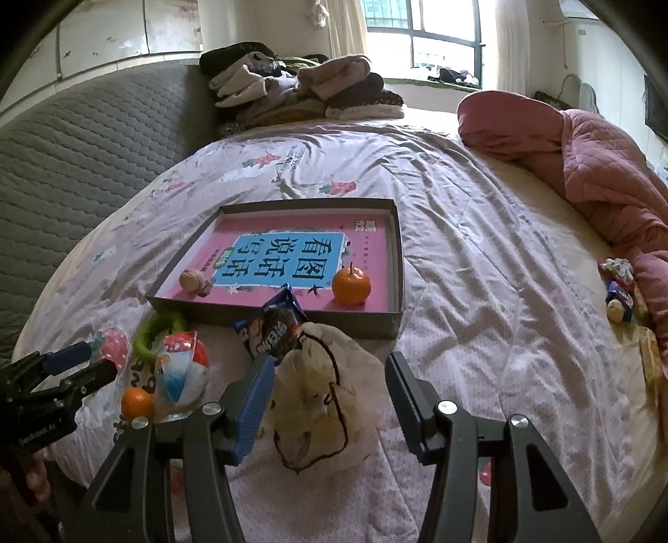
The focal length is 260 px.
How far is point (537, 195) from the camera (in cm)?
43.4
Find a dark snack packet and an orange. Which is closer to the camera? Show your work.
Dark snack packet: at (272, 331), depth ≈ 20.2 cm
Orange: at (351, 285), depth ≈ 24.3 cm
Comparison: 20.2 < 24.3
Closer: dark snack packet
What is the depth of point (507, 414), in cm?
16.2
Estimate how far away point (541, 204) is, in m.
0.403
